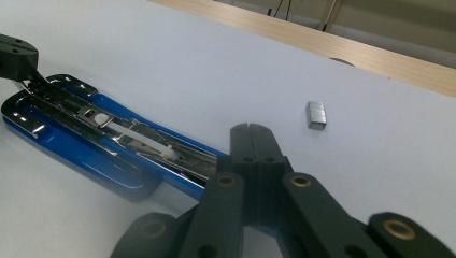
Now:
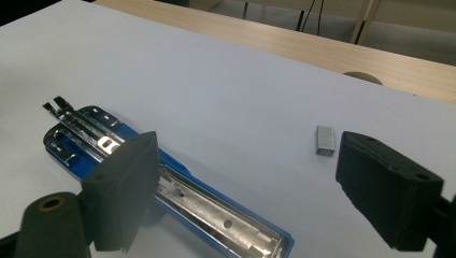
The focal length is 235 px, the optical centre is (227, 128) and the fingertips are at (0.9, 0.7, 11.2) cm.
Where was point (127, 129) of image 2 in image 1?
[108, 101]
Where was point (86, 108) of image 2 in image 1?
[56, 75]
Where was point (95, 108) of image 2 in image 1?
[67, 76]
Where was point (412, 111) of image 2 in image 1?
[389, 91]
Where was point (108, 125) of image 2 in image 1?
[83, 94]
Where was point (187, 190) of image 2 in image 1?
[187, 153]
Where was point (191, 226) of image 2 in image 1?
[194, 186]
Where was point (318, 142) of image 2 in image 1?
[311, 116]
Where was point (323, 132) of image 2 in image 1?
[314, 107]
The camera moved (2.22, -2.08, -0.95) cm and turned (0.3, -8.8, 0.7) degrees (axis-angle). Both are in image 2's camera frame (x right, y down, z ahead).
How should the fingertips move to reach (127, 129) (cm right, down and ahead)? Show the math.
Same point in image 1: (108, 101)
Lens distortion: small
Corrected for the turn = (108, 101) rotated by (-0.3, 8.8, -0.7) degrees = (150, 105)
Shift in y = 105 − 129 = -24 px
Pixels from centre = 105 − 128 = -23 px
Depth = (focal length × move down − pixels from centre × move ahead) ÷ shift = (235 × (-2.08) − (-23) × (-0.95)) ÷ (-24) = (-488.8 − 21.85) ÷ (-24) = -510.65 ÷ (-24) = 21.3 cm
Right of the camera = (x − centre x) × depth ÷ focal length = (127 − 227) × 21.3 ÷ 235 = -9.1 cm
Down from the camera = (y − centre y) × depth ÷ focal length = (129 − 128) × 21.3 ÷ 235 = 0.1 cm
From the fingertips = (right, down, depth) − fingertips = (-9.1, 0.1, 21.3) − (0.9, 0.7, 11.2) = (-10.0, -0.6, 10.1) cm
If I closed now, would that point be between the fingertips? no
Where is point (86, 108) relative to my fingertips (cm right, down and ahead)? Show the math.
Same point in image 1: (56, 75)
Lens distortion: small
Corrected for the turn = (56, 75) rotated by (-0.3, 8.8, -0.7) degrees = (106, 83)
Shift in y = 83 − 108 = -25 px
Pixels from centre = 83 − 128 = -45 px
Depth = (focal length × move down − pixels from centre × move ahead) ÷ shift = (235 × (-2.08) − (-45) × (-0.95)) ÷ (-25) = (-488.8 − 42.75) ÷ (-25) = -531.55 ÷ (-25) = 21.3 cm
Right of the camera = (x − centre x) × depth ÷ focal length = (86 − 227) × 21.3 ÷ 235 = -12.8 cm
Down from the camera = (y − centre y) × depth ÷ focal length = (108 − 128) × 21.3 ÷ 235 = -1.8 cm
From the fingertips = (right, down, depth) − fingertips = (-12.8, -1.8, 21.3) − (0.9, 0.7, 11.2) = (-13.7, -2.5, 10.1) cm
If I closed now, would that point be between the fingertips? no
